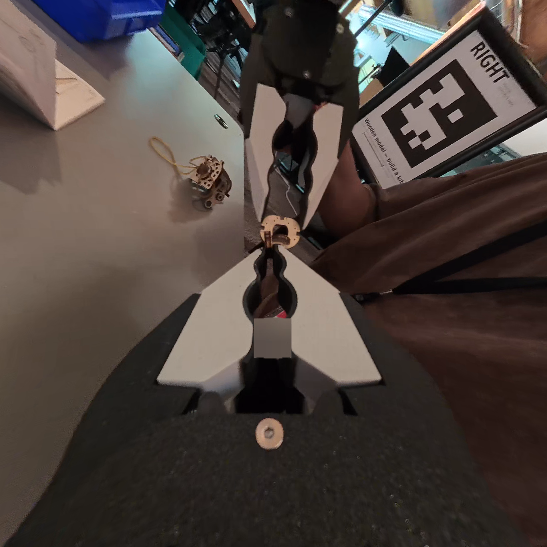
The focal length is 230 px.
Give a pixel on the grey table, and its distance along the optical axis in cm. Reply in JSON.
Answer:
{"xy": [87, 266], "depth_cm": 16.5}

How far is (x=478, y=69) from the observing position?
44.1 centimetres

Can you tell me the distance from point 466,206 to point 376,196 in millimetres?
132

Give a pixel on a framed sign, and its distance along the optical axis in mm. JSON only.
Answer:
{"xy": [444, 112], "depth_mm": 472}

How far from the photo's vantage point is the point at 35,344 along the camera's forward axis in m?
0.127

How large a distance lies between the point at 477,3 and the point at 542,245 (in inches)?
193.99

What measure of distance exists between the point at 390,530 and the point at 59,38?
43.9 centimetres

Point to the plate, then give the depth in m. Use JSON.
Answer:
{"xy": [280, 230], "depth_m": 0.200}

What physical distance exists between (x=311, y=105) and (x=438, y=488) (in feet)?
0.810

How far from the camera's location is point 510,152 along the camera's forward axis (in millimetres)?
3217

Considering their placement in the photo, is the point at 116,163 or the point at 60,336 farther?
the point at 116,163

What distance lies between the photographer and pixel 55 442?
116 mm

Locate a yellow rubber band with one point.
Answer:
[165, 153]

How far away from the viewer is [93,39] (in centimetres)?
26.9

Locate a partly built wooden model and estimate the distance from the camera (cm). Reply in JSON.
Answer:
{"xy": [208, 183], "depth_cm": 29.1}

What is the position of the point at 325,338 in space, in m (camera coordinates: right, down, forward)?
(0.017, 0.022, 0.077)

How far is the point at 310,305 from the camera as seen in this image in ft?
0.297

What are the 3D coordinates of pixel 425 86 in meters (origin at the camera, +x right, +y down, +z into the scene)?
(0.321, -0.395, 0.488)

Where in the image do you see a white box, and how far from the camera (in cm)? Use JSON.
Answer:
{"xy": [25, 73], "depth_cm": 13.1}

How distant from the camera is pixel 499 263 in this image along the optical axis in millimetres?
256

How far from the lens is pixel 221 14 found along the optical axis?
128.4 centimetres

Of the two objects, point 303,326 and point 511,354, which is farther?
point 511,354

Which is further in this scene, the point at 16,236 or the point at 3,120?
the point at 3,120
